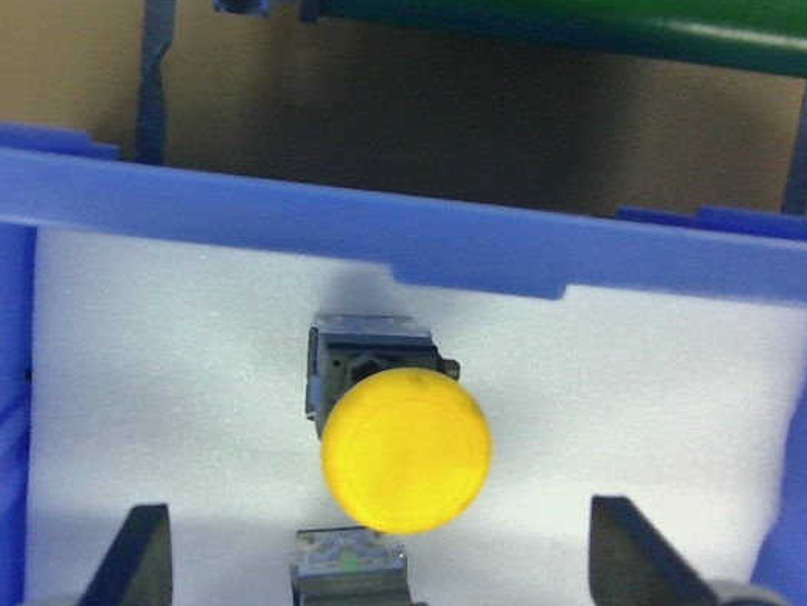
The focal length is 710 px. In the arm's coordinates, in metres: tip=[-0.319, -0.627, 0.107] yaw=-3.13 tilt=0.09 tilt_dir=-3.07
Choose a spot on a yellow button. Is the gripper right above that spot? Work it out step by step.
Yellow button: pixel (406, 437)
Going straight down, the gripper lands at: (374, 517)
Offset right in the picture ≈ 0.007 m
Offset up in the picture ≈ 0.019 m
Picture right, in the arm's axes = (cos(yaw), sin(yaw)) = (cos(-3.13), sin(-3.13)) = (-1.000, -0.012)
Picture up, in the arm's axes = (-sin(yaw), cos(yaw)) = (0.012, -1.000)
Move = offset right · picture right + offset up · picture up = 0.007 · (-1.000, -0.012) + 0.019 · (0.012, -1.000) = (-0.007, -0.019) m
Target = tip + move = (-0.319, -0.627) + (-0.007, -0.019) = (-0.326, -0.646) m
Length of the move = √((-0.007)² + (-0.019)²) = 0.02025 m
Lined up (within 0.02 m)? 0.02025 ≥ 0.02, so no
